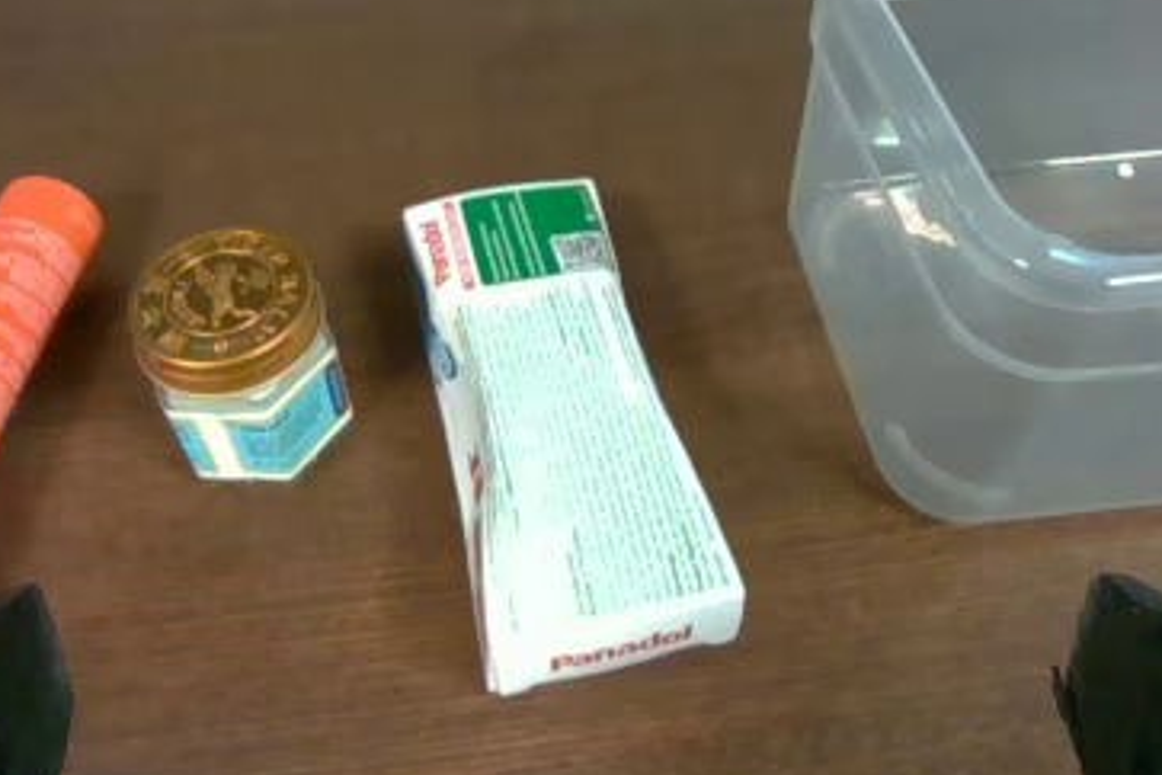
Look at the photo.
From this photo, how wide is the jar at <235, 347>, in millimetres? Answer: 38 millimetres
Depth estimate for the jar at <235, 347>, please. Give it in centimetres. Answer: 21.5 centimetres
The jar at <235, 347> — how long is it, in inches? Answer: 2.3 inches
